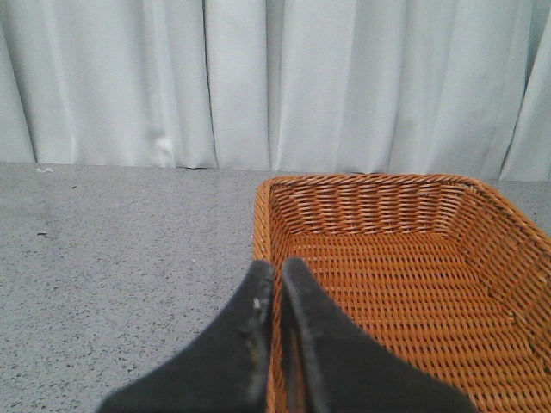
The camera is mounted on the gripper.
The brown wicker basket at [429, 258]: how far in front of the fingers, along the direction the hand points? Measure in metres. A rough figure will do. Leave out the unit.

0.27

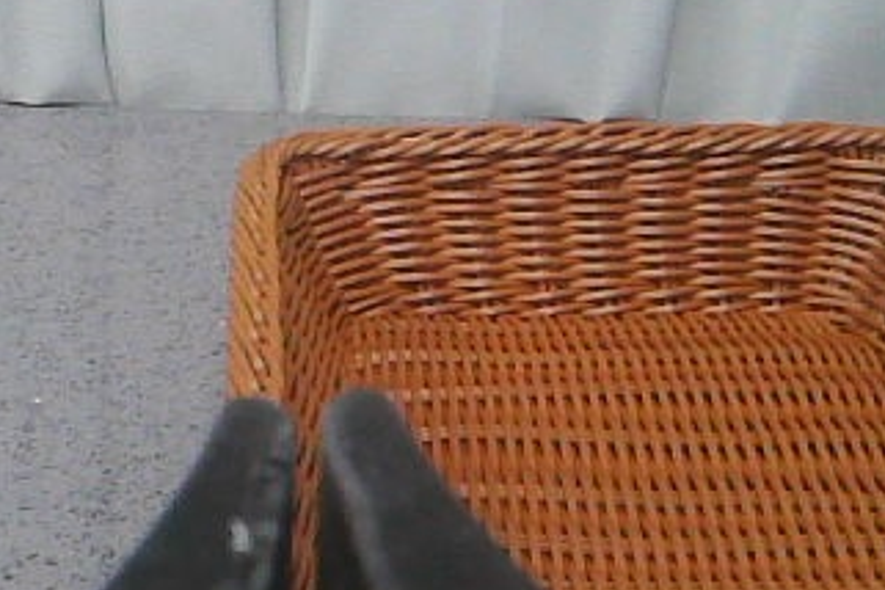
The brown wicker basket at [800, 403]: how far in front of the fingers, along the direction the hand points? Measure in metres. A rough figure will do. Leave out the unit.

0.26

